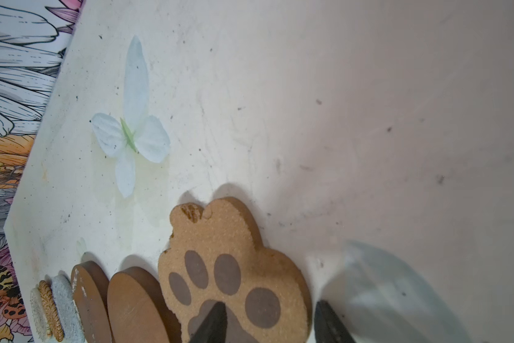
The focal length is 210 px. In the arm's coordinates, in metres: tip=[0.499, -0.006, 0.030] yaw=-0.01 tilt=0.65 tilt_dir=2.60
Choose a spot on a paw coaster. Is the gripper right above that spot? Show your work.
Paw coaster: pixel (236, 274)
Where the gripper would land: (277, 303)
Offset right in the image: about -0.026 m
Offset up in the image: about 0.007 m
Image right, in the arm's axes = (cos(yaw), sin(yaw)) = (cos(-0.01), sin(-0.01)) = (1.000, -0.010)
Image up, in the arm's axes = (-sin(yaw), cos(yaw)) = (0.010, 1.000)
Move = offset right * image right + offset up * image up = -0.026 * (1.000, -0.010) + 0.007 * (0.010, 1.000) = (-0.026, 0.007) m
New position = tip + move = (0.499, -0.006) + (-0.026, 0.007) = (0.473, 0.001) m
Distance to move = sqrt((-0.026)^2 + 0.007^2) = 0.027 m
Lined up (within 0.02 m)? 0.027 >= 0.02, so no
